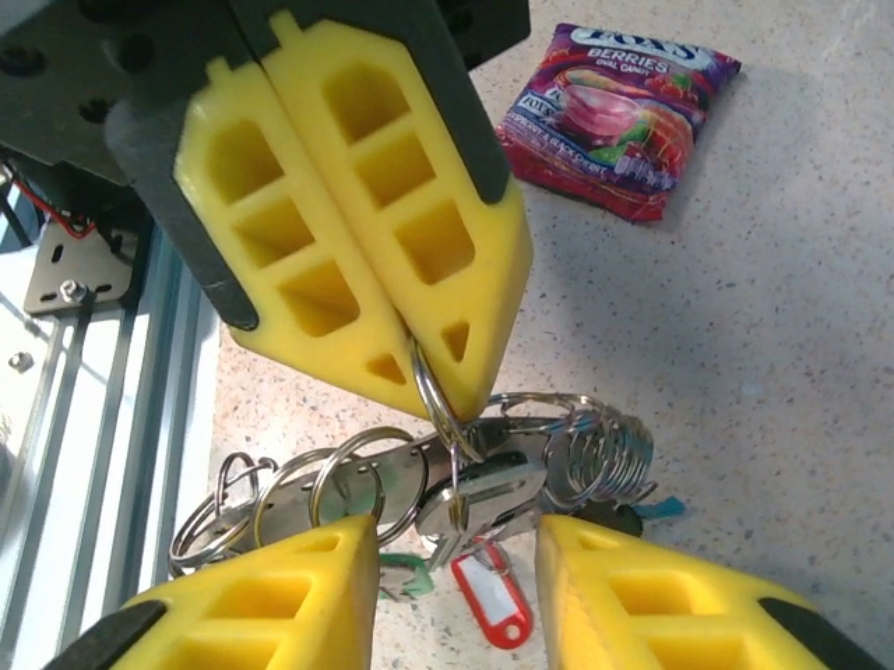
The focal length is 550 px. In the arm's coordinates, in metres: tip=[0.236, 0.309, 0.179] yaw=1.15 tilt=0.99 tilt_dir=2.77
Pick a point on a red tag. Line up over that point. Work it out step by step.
Red tag: at (497, 603)
Going straight down, the gripper lands at: (482, 612)
Offset right in the picture ≈ 0.007 m
Offset up in the picture ≈ 0.003 m
Picture right, in the arm's axes = (cos(yaw), sin(yaw)) = (cos(1.15), sin(1.15)) = (0.408, 0.913)
Picture up, in the arm's axes = (-sin(yaw), cos(yaw)) = (-0.913, 0.408)
Move = offset right × picture right + offset up × picture up = 0.007 × (0.408, 0.913) + 0.003 × (-0.913, 0.408) = (0.000, 0.008) m
New position = tip + move = (0.236, 0.309) + (0.000, 0.008) = (0.236, 0.317) m
Distance to move = √(0.000² + 0.008²) = 0.008 m
Lined up before moving (within 0.02 m)? 0.008 < 0.02, so yes
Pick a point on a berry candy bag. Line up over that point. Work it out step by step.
Berry candy bag: at (604, 124)
Going straight down, the gripper lands at: (482, 612)
Offset right in the picture ≈ 0.086 m
Offset up in the picture ≈ 0.272 m
Picture right, in the arm's axes = (cos(yaw), sin(yaw)) = (cos(1.15), sin(1.15)) = (0.408, 0.913)
Picture up, in the arm's axes = (-sin(yaw), cos(yaw)) = (-0.913, 0.408)
Move = offset right × picture right + offset up × picture up = 0.086 × (0.408, 0.913) + 0.272 × (-0.913, 0.408) = (-0.213, 0.189) m
New position = tip + move = (0.236, 0.309) + (-0.213, 0.189) = (0.023, 0.498) m
Distance to move = √((-0.213)² + 0.189²) = 0.285 m
Lined up before moving (within 0.02 m)? 0.285 ≥ 0.02, so no
